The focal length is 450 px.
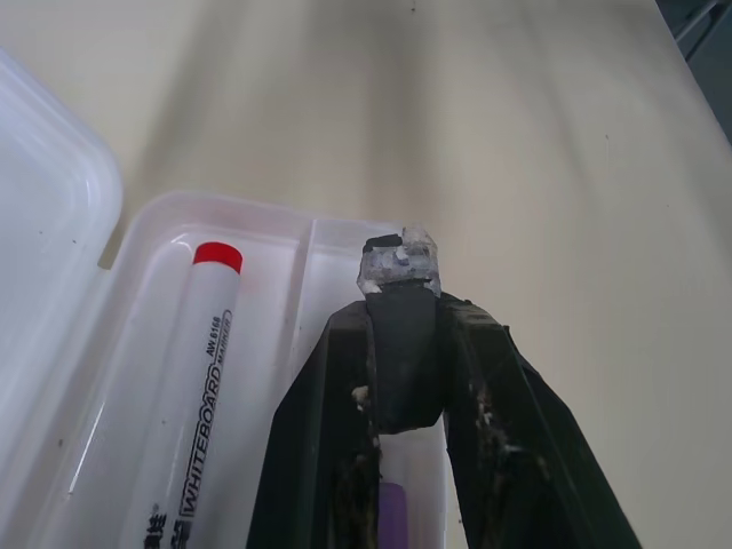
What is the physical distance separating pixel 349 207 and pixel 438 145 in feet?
0.18

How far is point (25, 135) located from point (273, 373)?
113 mm

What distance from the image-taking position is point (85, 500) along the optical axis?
10.9 centimetres

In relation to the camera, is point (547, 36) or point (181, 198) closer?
point (181, 198)

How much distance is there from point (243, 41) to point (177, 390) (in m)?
0.17

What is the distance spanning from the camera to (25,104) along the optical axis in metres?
0.15

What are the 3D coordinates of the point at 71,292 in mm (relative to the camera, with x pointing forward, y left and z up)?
(127, 84, -5)

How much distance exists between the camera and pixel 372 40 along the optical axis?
22.8 centimetres

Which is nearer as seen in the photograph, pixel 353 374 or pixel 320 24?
pixel 353 374

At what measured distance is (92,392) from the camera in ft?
0.40

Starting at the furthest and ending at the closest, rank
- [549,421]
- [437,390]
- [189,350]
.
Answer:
[189,350] → [437,390] → [549,421]

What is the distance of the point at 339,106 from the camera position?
0.653 feet

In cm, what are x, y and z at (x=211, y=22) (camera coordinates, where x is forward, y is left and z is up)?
(21.2, 7.4, 12.1)

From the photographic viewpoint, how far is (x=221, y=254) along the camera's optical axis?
0.14m

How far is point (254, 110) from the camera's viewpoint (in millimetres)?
188

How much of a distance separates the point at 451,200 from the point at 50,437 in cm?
15.2

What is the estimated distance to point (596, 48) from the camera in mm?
266

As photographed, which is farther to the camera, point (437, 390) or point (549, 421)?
point (437, 390)

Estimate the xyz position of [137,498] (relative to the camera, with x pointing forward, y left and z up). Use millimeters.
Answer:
(109, 56, -55)

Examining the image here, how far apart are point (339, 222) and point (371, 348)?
0.09 metres

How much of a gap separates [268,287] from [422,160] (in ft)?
0.29

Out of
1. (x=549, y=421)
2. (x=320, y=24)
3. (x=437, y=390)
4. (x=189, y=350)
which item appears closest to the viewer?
(x=549, y=421)

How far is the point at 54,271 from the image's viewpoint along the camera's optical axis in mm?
129
